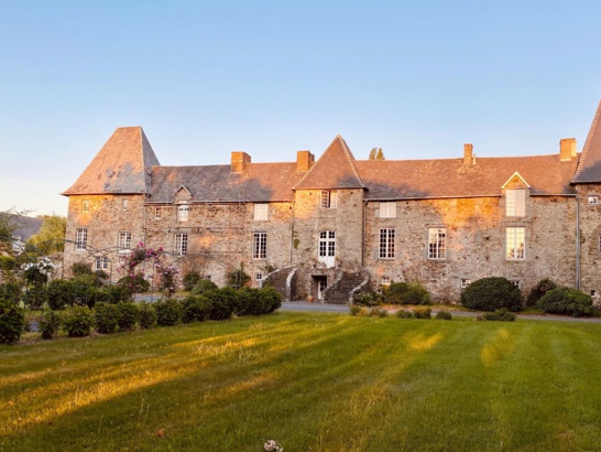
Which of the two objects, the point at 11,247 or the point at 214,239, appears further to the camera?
the point at 214,239

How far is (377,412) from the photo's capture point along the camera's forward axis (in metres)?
5.55

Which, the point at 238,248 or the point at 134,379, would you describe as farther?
the point at 238,248

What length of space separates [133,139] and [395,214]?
19553 mm

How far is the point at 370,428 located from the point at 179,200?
29.9m

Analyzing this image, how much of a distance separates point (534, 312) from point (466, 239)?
18.6 feet

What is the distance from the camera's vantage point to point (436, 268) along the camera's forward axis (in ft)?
90.8

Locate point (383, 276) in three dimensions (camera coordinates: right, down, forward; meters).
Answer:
(4.73, 2.85, 28.65)

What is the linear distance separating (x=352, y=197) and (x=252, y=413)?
80.2 feet

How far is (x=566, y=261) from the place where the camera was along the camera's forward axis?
996 inches

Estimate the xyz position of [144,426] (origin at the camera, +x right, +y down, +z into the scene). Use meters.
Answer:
(-1.51, 1.94, 4.94)

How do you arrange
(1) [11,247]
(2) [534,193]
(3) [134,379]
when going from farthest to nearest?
(2) [534,193]
(1) [11,247]
(3) [134,379]

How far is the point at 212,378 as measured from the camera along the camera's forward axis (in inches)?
271

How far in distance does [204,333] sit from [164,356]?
3.14 metres

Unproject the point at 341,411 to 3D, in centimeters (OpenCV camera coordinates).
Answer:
(46, 206, 558)

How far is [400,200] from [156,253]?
1583cm

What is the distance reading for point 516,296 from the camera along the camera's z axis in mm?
23803

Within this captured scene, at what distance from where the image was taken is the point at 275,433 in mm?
4825

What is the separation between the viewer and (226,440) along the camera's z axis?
182 inches

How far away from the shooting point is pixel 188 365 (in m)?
7.62

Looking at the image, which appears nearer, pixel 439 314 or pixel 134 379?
pixel 134 379

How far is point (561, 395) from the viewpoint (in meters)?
6.52

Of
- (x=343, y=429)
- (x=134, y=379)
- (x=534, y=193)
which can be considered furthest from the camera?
(x=534, y=193)
